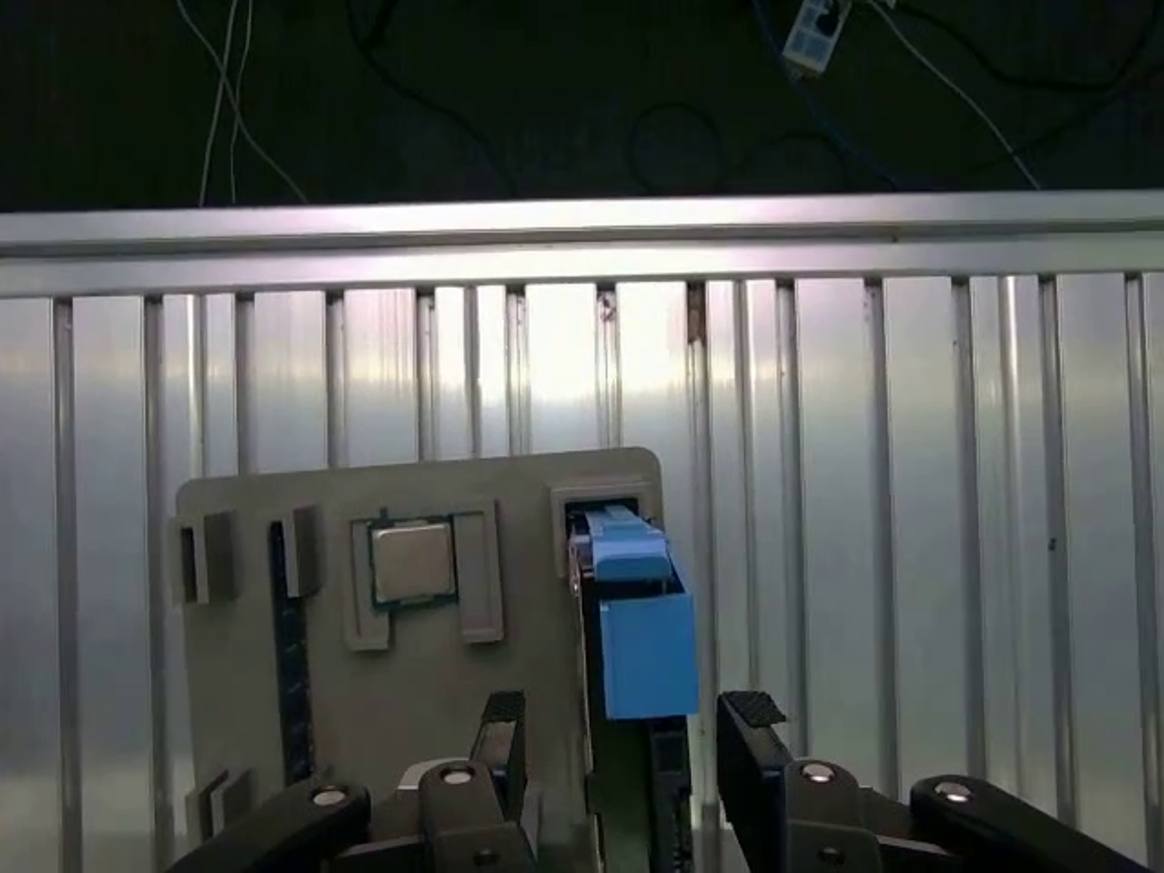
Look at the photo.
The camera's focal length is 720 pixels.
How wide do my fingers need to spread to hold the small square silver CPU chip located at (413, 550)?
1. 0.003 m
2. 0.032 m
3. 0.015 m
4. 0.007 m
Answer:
2.
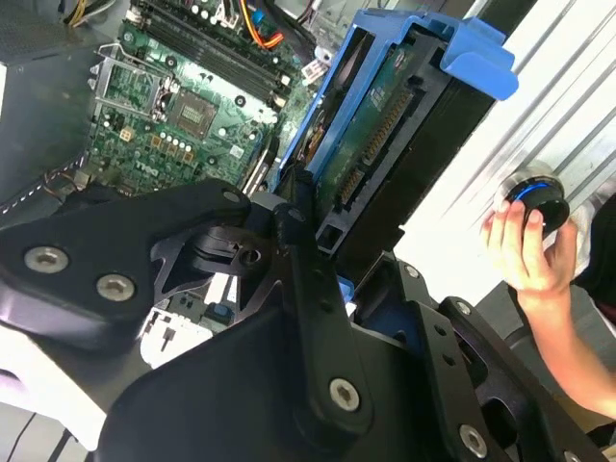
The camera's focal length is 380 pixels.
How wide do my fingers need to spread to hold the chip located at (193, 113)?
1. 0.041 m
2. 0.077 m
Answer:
1.
